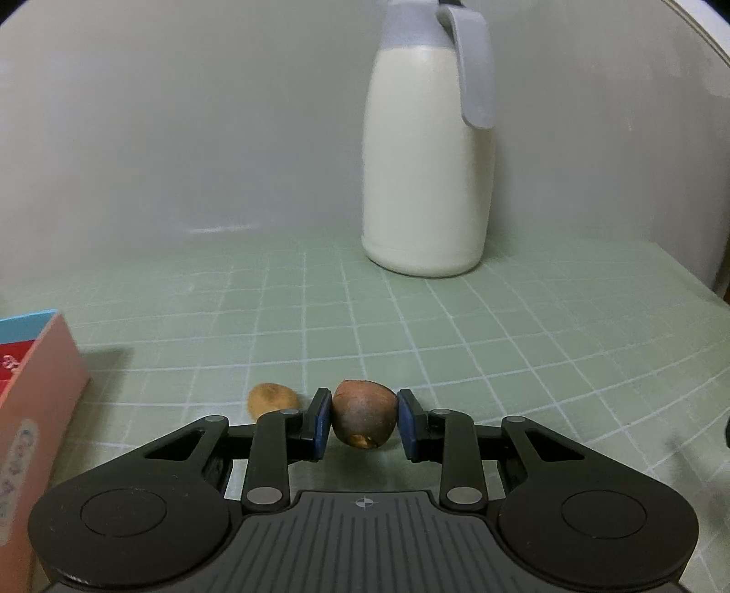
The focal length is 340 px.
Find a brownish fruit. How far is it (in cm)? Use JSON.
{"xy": [363, 406], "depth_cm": 13.3}
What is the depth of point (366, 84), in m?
0.325
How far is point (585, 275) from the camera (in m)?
0.333
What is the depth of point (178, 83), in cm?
29.0
